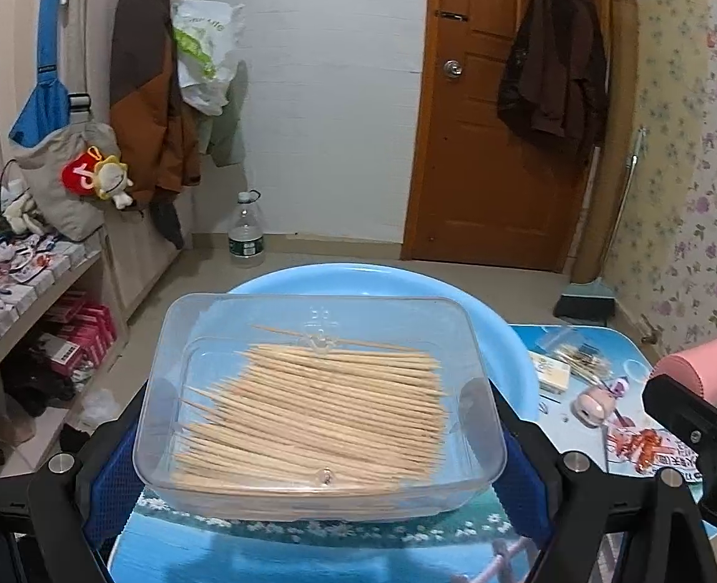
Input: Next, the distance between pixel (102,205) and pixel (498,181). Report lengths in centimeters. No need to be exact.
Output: 155
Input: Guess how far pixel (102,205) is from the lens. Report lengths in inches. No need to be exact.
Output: 33
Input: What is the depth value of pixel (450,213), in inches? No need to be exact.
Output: 67
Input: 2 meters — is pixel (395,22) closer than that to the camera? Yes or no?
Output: yes
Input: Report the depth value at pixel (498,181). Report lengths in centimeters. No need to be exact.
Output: 161
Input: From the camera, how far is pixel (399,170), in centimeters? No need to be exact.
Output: 160
